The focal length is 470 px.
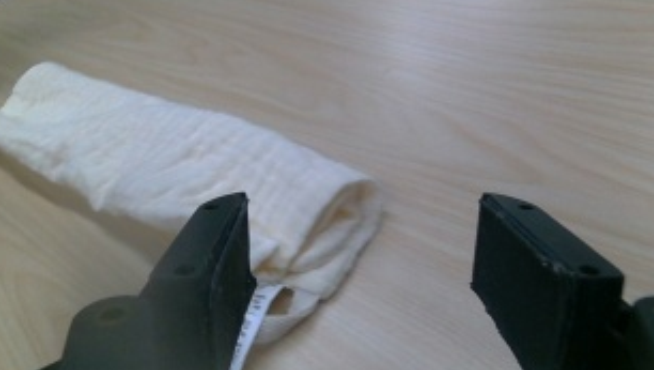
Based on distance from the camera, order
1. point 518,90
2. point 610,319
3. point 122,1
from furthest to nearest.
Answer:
point 122,1, point 518,90, point 610,319

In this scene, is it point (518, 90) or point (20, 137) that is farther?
point (20, 137)

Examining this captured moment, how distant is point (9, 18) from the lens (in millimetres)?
486

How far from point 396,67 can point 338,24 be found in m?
0.070

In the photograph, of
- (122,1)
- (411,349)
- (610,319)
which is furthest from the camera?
(122,1)

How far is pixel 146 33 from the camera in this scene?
1.252 feet

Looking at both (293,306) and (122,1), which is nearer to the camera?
(293,306)

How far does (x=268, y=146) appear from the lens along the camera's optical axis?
21.1cm

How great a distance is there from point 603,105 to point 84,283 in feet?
0.844

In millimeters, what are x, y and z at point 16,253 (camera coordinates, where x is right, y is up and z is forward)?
(-163, -36, 240)

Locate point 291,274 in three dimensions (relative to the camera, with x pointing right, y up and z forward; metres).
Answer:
(-0.014, -0.036, 0.184)

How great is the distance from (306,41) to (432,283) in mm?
200

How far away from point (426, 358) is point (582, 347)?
0.095 m

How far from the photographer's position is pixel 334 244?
7.42 inches

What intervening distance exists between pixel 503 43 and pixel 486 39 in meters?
0.010

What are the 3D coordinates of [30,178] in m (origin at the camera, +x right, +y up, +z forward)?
(-0.182, 0.004, 0.282)

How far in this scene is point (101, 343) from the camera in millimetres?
59

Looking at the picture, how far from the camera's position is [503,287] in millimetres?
90

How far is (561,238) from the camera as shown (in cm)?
8.0

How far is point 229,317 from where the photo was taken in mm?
81

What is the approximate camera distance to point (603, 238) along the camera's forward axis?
6.87 inches

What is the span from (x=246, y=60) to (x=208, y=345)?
0.893 ft

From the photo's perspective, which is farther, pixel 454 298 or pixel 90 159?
pixel 90 159
